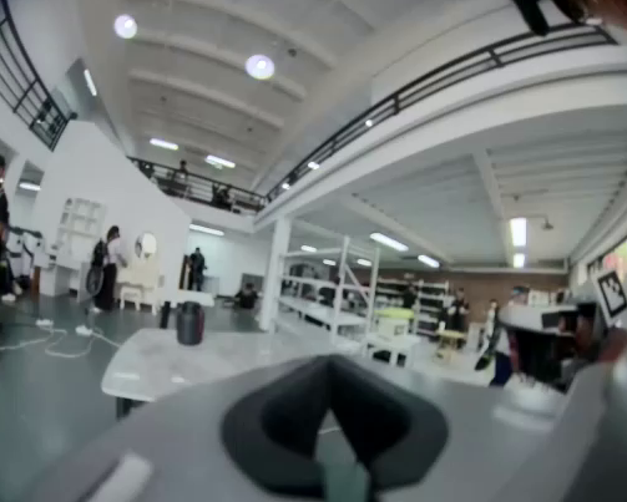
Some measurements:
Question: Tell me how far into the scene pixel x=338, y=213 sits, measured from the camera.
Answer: 156.1 inches

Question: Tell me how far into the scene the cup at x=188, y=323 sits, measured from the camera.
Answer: 30.6 inches

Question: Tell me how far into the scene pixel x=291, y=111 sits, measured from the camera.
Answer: 212.2 inches

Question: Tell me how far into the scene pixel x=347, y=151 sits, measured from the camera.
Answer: 83.3 inches

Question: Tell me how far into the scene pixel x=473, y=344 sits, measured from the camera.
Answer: 160.0 inches

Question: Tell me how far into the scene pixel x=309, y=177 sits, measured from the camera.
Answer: 112.1 inches

